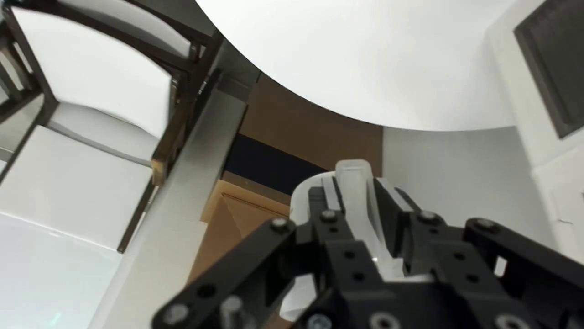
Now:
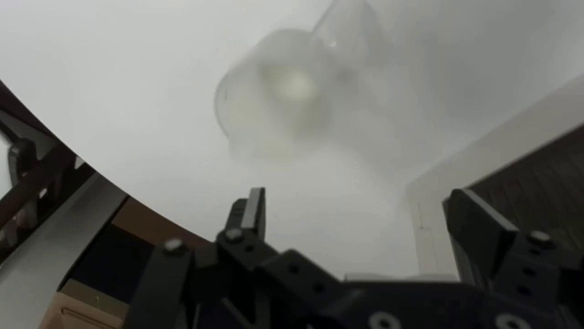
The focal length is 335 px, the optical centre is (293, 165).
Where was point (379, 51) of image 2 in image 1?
out of view
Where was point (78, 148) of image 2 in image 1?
[248, 53]
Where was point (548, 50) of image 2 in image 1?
out of view
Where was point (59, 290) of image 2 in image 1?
[221, 179]
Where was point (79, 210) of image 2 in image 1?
[201, 138]
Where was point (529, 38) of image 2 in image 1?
out of view
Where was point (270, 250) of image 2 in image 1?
on the gripper
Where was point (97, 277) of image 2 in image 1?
[242, 170]
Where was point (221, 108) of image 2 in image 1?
out of view
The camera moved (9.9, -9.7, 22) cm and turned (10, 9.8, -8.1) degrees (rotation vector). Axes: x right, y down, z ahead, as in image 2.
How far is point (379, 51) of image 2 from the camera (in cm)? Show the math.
In image 1: out of view, so can't triangulate
Depth: about 27.3 cm
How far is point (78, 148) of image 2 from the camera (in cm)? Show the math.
In image 1: (248, 53)
Lens distortion: small
Without the rotation = (248, 53) rotated by (-10, -9.8, 8.1) degrees = (203, 103)
Disparity in x = 203 - 78 = 125 px
Pixels from centre = 203 - 293 = -90 px
Depth = (focal length * move right - pixels from centre * move ahead) / disparity = (335 * 9.9 - (-90) * 22) / 125 = (3316.5 - (-1980)) / 125 = 5296.5 / 125 = 42.4 cm
